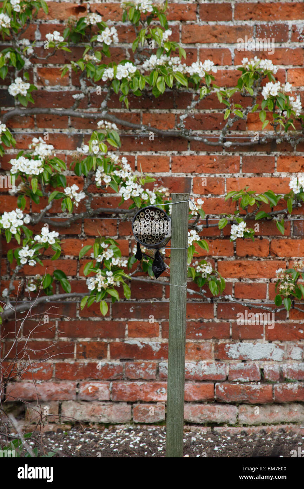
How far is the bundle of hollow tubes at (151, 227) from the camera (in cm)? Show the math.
Opposite edges: (151, 205), (151, 249)
Real size ≈ 13.3 cm
Size in the image = 249 - 205 = 44 px
Focal length ≈ 1420 px
Depth = focal length · real size / size in the image = 1420 · 13.3 / 44 = 429.2 cm
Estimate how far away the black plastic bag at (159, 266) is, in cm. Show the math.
Opposite edges: (158, 250), (156, 278)
Real size ≈ 8.7 cm
Size in the image = √((158 - 156)² + (278 - 250)²) = 28 px
Depth = focal length · real size / size in the image = 1420 · 8.7 / 28 = 441.2 cm
